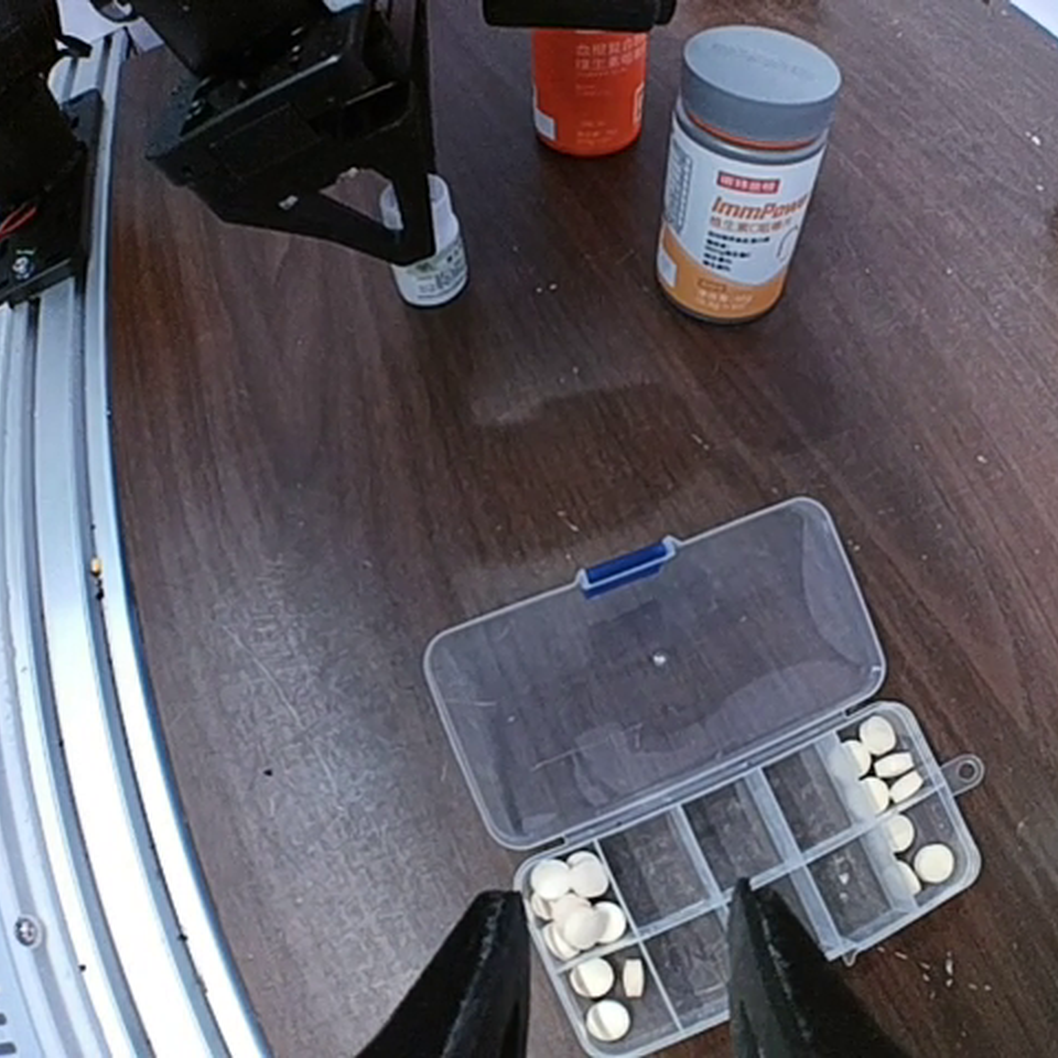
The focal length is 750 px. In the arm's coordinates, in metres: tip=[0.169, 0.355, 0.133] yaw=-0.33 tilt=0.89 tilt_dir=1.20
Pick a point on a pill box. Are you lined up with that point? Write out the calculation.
Pill box: pixel (653, 715)
Going straight down, the gripper lands at: (613, 902)
Gap right in the image: about 0.013 m
Gap up in the image: about 0.057 m
Image right, in the arm's axes = (cos(yaw), sin(yaw)) = (cos(-0.33), sin(-0.33)) = (0.946, -0.324)
Image up, in the arm's axes = (-sin(yaw), cos(yaw)) = (0.324, 0.946)
Move = gap right * image right + gap up * image up = 0.013 * (0.946, -0.324) + 0.057 * (0.324, 0.946) = (0.031, 0.050) m
Goal = tip + move = (0.169, 0.355) + (0.031, 0.050) = (0.200, 0.405) m
Length of the move = sqrt(0.031^2 + 0.050^2) = 0.059 m
Lined up (within 0.02 m)? 0.059 >= 0.02, so no
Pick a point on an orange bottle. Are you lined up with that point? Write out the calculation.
Orange bottle: pixel (589, 76)
Going straight down, the gripper lands at: (613, 902)
Gap right in the image: about -0.008 m
Gap up in the image: about 0.314 m
Image right, in the arm's axes = (cos(yaw), sin(yaw)) = (cos(-0.33), sin(-0.33)) = (0.946, -0.324)
Image up, in the arm's axes = (-sin(yaw), cos(yaw)) = (0.324, 0.946)
Move = gap right * image right + gap up * image up = -0.008 * (0.946, -0.324) + 0.314 * (0.324, 0.946) = (0.094, 0.300) m
Goal = tip + move = (0.169, 0.355) + (0.094, 0.300) = (0.263, 0.655) m
Length of the move = sqrt(0.094^2 + 0.300^2) = 0.314 m
Lined up (within 0.02 m)? 0.314 >= 0.02, so no
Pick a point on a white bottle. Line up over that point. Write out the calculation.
White bottle: pixel (433, 281)
Going straight down, the gripper lands at: (613, 902)
Gap right in the image: about -0.069 m
Gap up in the image: about 0.220 m
Image right, in the arm's axes = (cos(yaw), sin(yaw)) = (cos(-0.33), sin(-0.33)) = (0.946, -0.324)
Image up, in the arm's axes = (-sin(yaw), cos(yaw)) = (0.324, 0.946)
Move = gap right * image right + gap up * image up = -0.069 * (0.946, -0.324) + 0.220 * (0.324, 0.946) = (0.006, 0.230) m
Goal = tip + move = (0.169, 0.355) + (0.006, 0.230) = (0.175, 0.585) m
Length of the move = sqrt(0.006^2 + 0.230^2) = 0.230 m
Lined up before the move (within 0.02 m)? 0.230 >= 0.02, so no
